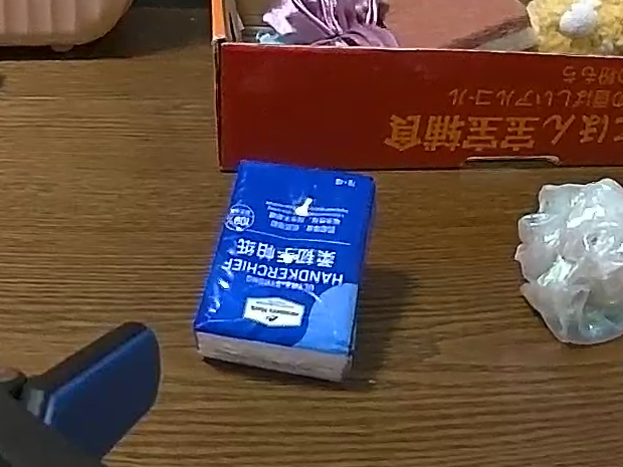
If you crop this photo from the top edge downward, is the tissue pack the last of the two to be cut away, compared with the plush?
=> yes
If the gripper drifted off the tissue pack and ended up over the plush, which way did it drift, right or left?
=> right
If the arm must grab whichever item is horizontally nearer the right edge of the image, which does it take, the tissue pack or the plush?
=> the plush
First claim: the plush is closer to the camera than the tissue pack. Second claim: the tissue pack is closer to the camera than the plush. Which should be rejected, the second claim or the first claim?
=> the first claim
If the plush and the tissue pack swapped places, would the plush end up closer to the camera than it is now?
=> yes
The red box at (476, 119) should sit in the middle of the final image. Trimming is not allowed, only adding canvas: which side, right or left?
=> right
